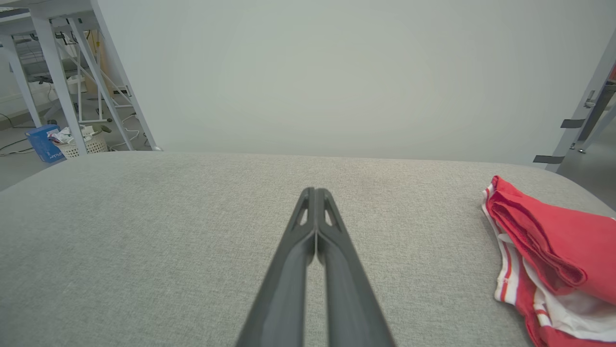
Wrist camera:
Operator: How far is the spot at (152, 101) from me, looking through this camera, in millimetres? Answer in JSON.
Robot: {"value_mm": 744}
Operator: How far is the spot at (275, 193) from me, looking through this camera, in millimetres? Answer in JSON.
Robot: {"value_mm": 346}
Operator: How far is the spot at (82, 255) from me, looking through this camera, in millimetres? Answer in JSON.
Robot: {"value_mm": 270}
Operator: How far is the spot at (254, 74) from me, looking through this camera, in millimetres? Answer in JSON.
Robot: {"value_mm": 611}
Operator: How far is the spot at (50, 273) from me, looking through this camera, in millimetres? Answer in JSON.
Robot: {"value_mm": 250}
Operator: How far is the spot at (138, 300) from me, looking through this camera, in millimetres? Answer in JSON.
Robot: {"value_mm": 221}
